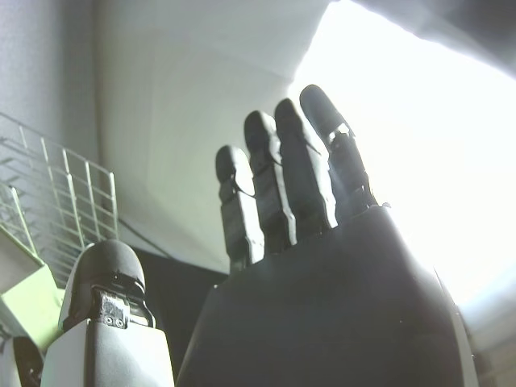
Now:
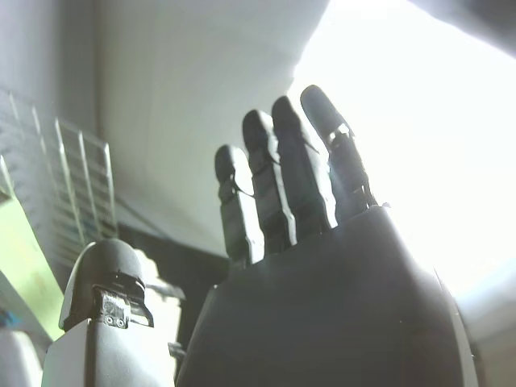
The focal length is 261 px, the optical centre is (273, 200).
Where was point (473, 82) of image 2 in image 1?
[461, 95]
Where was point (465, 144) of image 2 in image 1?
[458, 154]
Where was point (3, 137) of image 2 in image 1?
[12, 165]
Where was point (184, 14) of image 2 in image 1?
[182, 44]
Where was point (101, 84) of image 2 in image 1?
[104, 111]
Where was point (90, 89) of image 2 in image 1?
[93, 116]
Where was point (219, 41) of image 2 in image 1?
[216, 67]
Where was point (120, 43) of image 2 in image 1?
[122, 73]
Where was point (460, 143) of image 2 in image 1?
[453, 154]
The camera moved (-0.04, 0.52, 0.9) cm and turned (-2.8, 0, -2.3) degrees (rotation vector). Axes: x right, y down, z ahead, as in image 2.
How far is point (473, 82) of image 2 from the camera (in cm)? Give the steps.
Same point in image 1: (461, 95)
Lens distortion: small
Corrected for the turn = (461, 95) rotated by (2.8, 0, 2.3) degrees = (469, 88)
Disparity in y = 88 − 82 = 6 px, too small to triangulate
Estimated depth ≈ 34.3 cm
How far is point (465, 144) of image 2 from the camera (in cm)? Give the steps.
Same point in image 1: (458, 154)
Lens distortion: small
Corrected for the turn = (458, 154) rotated by (2.8, 0, 2.3) degrees = (462, 148)
Disparity in y = 148 − 144 = 4 px, too small to triangulate
Estimated depth ≈ 39.3 cm
